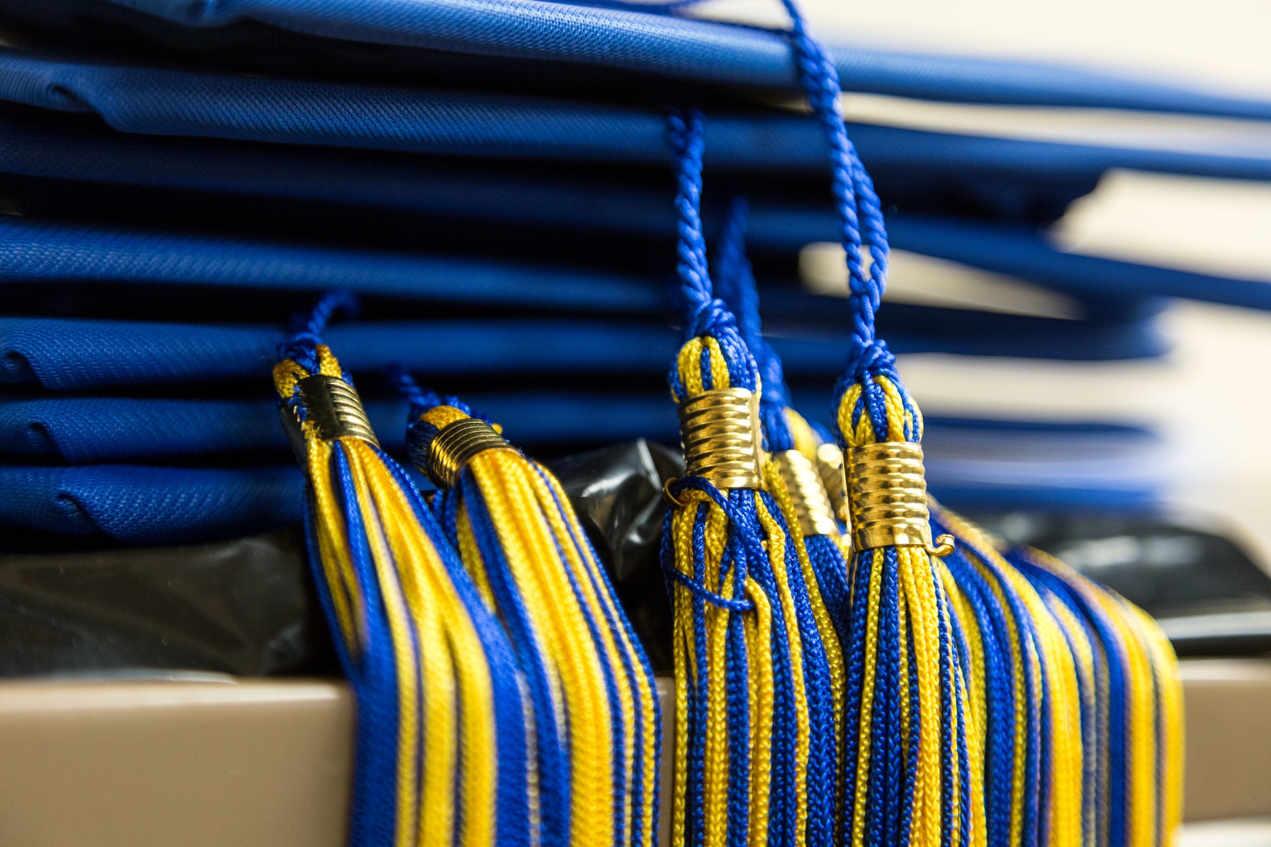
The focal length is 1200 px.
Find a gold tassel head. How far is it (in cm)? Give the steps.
Position in the image: (890, 497)
Endpoints: (868, 445), (933, 554)
Apparent size = √((933 - 868)² + (554 - 445)²) = 127 px
Actual size ≈ 1.9 cm
Depth = focal length · actual size / apparent size = 1200 · 1.9 / 127 = 18.0 cm
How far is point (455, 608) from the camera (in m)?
0.167
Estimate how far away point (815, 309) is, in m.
0.256
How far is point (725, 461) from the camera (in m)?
0.181
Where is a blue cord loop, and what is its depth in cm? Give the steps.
Position in the image: (696, 262)
Endpoints: (675, 112), (733, 386)
Apparent size = √((733 - 675)² + (386 - 112)²) = 280 px
Actual size ≈ 4.6 cm
Depth = focal length · actual size / apparent size = 1200 · 4.6 / 280 = 19.7 cm
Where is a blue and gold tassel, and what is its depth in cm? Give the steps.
Position in the image: (790, 471)
Endpoints: (730, 207), (836, 822)
Apparent size = √((836 - 730)² + (822 - 207)²) = 624 px
Actual size ≈ 10.1 cm
Depth = focal length · actual size / apparent size = 1200 · 10.1 / 624 = 19.4 cm
